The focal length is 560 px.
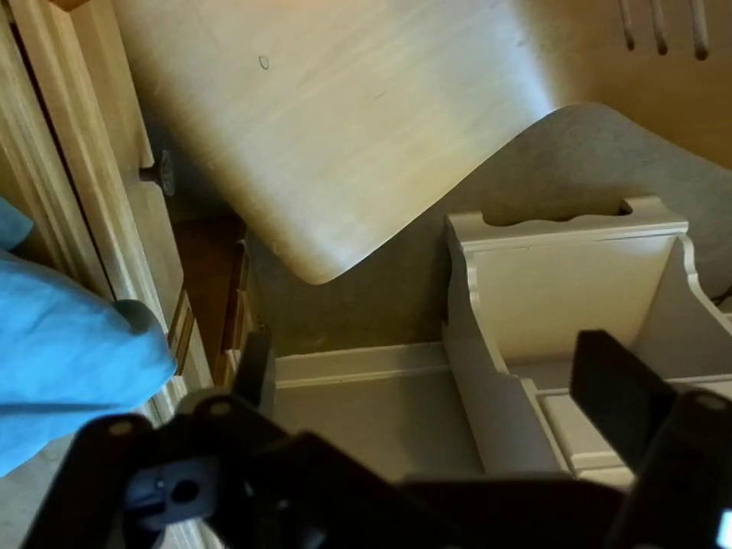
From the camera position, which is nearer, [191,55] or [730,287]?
[191,55]

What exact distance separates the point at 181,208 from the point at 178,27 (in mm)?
592

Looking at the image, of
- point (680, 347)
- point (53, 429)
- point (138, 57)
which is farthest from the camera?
point (680, 347)

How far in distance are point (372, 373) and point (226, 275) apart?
1.619ft

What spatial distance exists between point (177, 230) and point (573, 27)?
805 mm

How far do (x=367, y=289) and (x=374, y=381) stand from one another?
0.224 m

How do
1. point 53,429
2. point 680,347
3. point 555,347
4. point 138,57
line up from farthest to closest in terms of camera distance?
point 555,347, point 680,347, point 138,57, point 53,429

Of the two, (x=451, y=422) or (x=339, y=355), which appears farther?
(x=339, y=355)

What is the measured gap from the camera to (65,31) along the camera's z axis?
284 millimetres

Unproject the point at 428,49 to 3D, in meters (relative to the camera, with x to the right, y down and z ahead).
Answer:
(0.066, -0.241, 0.610)

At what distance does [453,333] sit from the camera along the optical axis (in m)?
1.237

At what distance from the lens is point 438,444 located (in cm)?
118.2

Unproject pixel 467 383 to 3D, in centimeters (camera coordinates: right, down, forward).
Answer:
(20.5, 22.3, 116.6)

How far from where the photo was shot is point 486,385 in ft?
3.362

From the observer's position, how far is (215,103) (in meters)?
0.599

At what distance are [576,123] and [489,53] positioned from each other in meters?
0.570

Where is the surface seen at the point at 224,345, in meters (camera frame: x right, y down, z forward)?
(-0.211, 0.106, 0.816)

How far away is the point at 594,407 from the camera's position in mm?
152

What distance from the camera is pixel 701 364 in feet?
3.507

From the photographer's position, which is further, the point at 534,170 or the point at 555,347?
the point at 555,347

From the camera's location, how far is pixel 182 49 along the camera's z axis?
0.563m

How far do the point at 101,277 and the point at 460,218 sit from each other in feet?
3.064

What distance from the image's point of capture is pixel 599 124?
1124 mm
